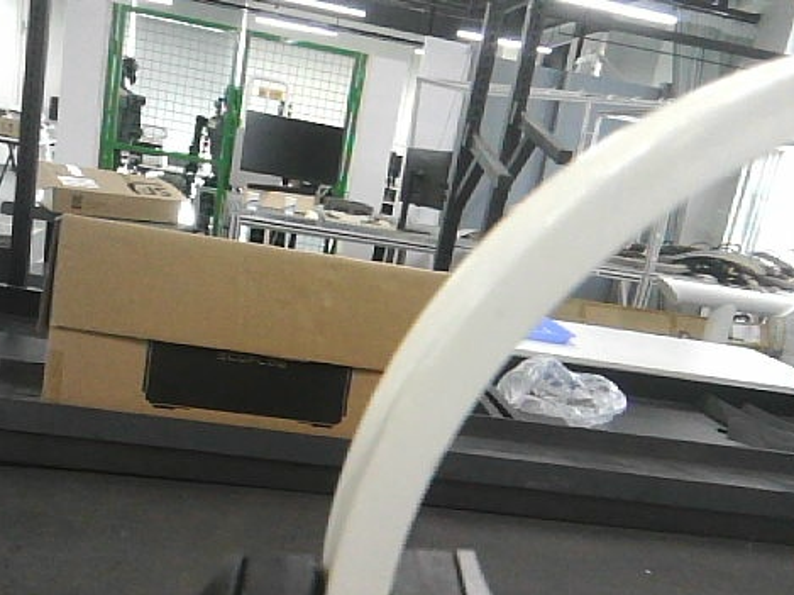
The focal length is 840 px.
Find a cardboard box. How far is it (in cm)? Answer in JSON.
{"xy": [173, 322], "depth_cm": 95.7}
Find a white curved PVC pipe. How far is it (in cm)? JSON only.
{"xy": [722, 126], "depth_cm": 8.4}
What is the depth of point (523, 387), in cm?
180.0
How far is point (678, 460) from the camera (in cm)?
132.4
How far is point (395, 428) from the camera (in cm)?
8.9
